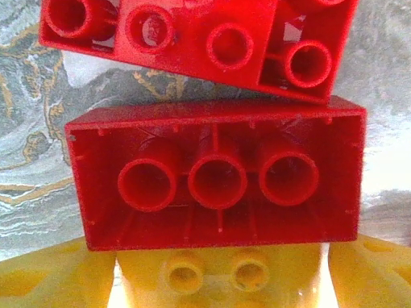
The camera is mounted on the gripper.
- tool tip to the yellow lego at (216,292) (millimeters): 12
